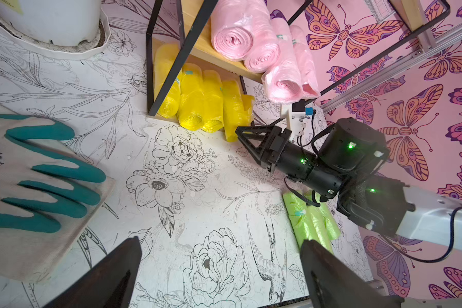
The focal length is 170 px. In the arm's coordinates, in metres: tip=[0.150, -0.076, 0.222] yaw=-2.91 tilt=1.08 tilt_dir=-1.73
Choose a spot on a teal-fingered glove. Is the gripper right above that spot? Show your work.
Teal-fingered glove: pixel (37, 173)
Spot straight below the gripper: (136, 248)
Gap right in the picture ≈ -0.127 m
Gap up in the picture ≈ 0.071 m
Picture right, in the arm's axes = (cos(yaw), sin(yaw)) = (cos(-2.91), sin(-2.91)) = (-0.973, -0.230)
Picture up, in the arm's axes = (-sin(yaw), cos(yaw)) = (0.230, -0.973)
Move = gap right × picture right + gap up × picture up = -0.127 × (-0.973, -0.230) + 0.071 × (0.230, -0.973) = (0.140, -0.040) m
Goal = tip + move = (0.150, -0.076) + (0.140, -0.040) = (0.290, -0.116) m
Length of the move = √(0.140² + (-0.040)²) = 0.146 m
Lined up (within 0.02 m)? 0.146 ≥ 0.02, so no
